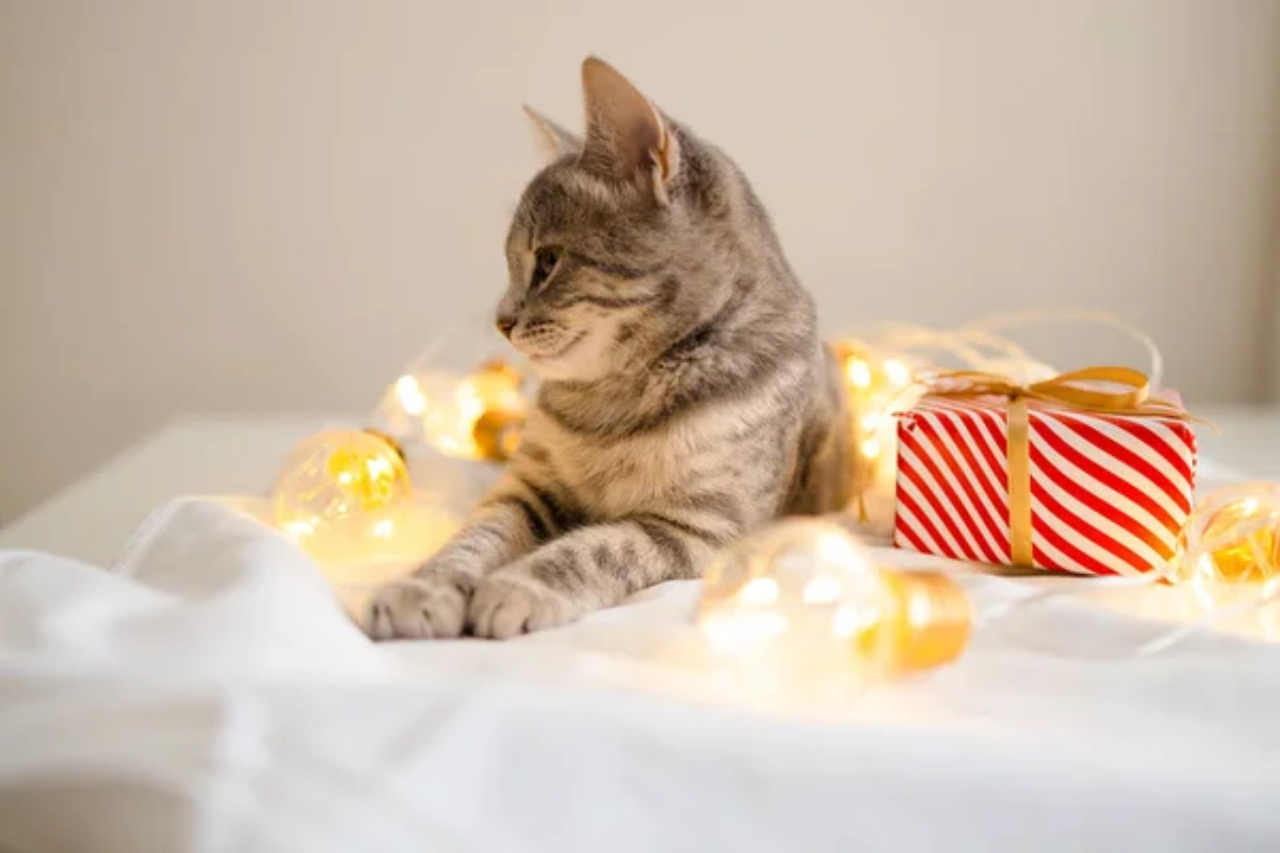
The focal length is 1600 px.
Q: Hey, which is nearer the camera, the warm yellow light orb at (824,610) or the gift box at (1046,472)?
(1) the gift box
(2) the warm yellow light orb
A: (2) the warm yellow light orb
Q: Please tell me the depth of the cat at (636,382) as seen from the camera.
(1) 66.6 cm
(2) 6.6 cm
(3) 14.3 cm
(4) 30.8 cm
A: (1) 66.6 cm
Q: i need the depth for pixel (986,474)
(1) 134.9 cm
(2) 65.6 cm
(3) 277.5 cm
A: (2) 65.6 cm
